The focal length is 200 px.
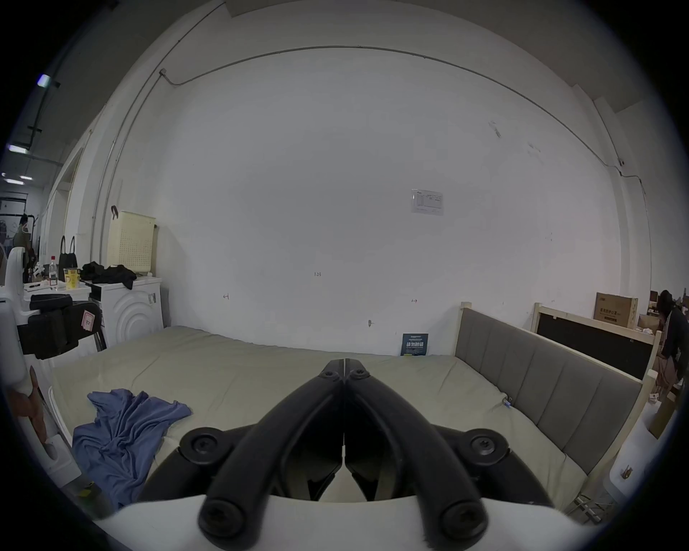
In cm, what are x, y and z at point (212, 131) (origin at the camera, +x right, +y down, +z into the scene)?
(-110.5, -120.8, 118.7)

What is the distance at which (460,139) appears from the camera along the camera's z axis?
115.9cm

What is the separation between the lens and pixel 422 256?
3.972 ft

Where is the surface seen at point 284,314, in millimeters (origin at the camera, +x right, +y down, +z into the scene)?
(-382, 243, 1240)

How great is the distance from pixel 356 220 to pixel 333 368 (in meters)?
1.176

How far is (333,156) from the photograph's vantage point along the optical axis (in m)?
1.191

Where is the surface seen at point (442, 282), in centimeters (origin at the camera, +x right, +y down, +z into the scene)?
(63.0, 4.1, 121.4)

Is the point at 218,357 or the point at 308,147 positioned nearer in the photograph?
the point at 218,357

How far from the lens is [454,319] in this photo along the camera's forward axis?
1221 millimetres

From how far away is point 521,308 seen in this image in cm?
120.3

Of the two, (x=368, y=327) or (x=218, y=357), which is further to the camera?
(x=368, y=327)

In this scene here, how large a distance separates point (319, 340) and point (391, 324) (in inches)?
18.39

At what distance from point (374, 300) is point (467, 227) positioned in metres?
0.802

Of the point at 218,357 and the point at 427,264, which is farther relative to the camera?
the point at 427,264

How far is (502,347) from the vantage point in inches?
27.08

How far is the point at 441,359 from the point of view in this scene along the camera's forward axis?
105.5 cm

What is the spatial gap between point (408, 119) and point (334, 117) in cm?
54.1

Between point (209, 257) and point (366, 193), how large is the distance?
3.837 ft

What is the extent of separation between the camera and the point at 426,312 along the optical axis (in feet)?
4.017

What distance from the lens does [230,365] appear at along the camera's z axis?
2.762 feet

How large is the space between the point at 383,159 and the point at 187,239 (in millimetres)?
1535
